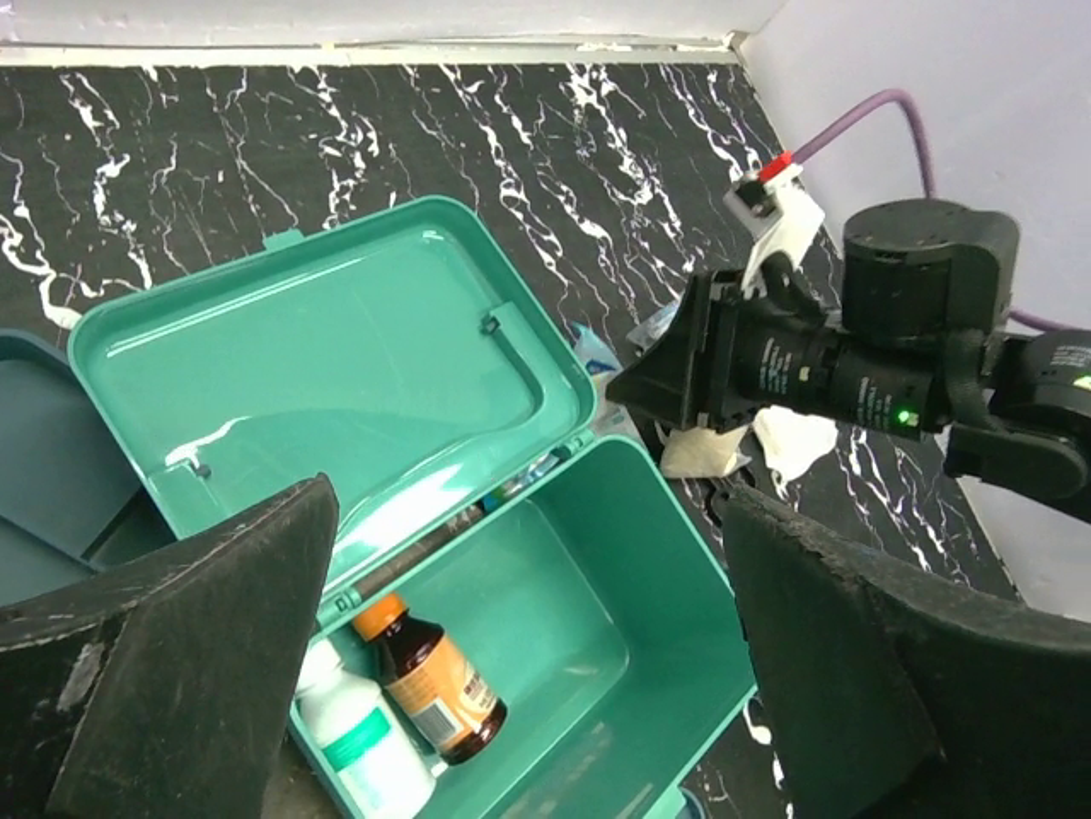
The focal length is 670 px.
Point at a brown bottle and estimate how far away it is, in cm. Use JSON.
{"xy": [452, 707], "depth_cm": 35.4}
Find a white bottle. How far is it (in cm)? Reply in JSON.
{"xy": [350, 720], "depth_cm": 33.1}
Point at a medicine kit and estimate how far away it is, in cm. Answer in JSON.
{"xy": [380, 354], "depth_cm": 35.2}
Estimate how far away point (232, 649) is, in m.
0.100
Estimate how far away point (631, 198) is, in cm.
61.2
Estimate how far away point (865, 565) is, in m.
0.094
